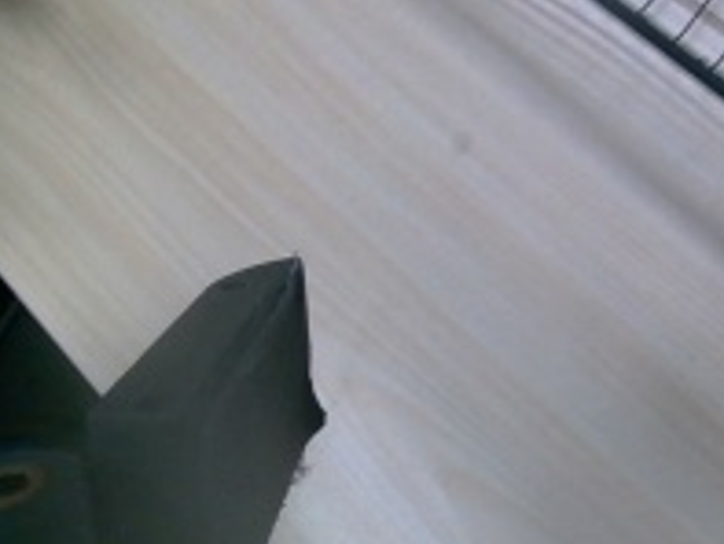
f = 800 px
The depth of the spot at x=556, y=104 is 0.23 m.
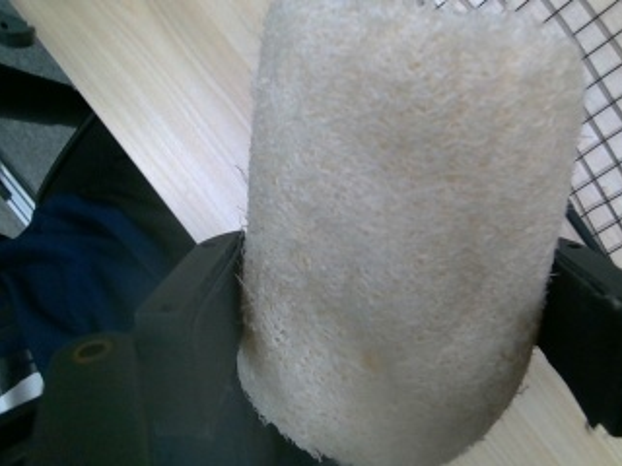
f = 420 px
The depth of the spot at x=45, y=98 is 0.49 m.
